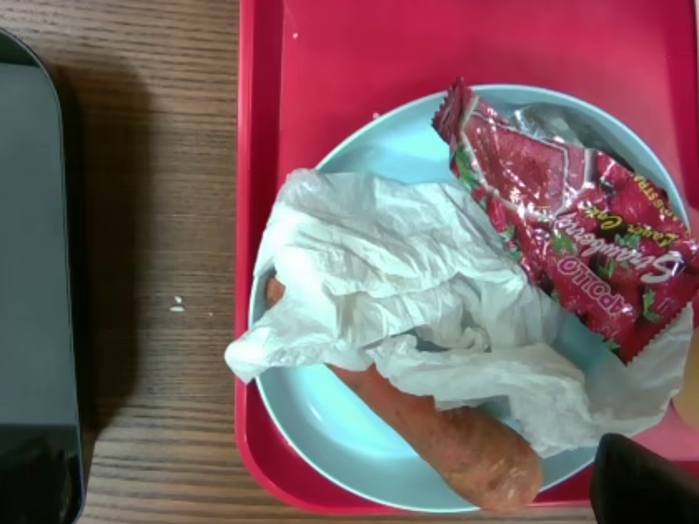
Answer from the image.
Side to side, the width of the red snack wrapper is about 0.051 metres.
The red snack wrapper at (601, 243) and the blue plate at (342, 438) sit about 0.137 metres from each other.
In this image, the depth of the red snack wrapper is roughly 0.214 metres.
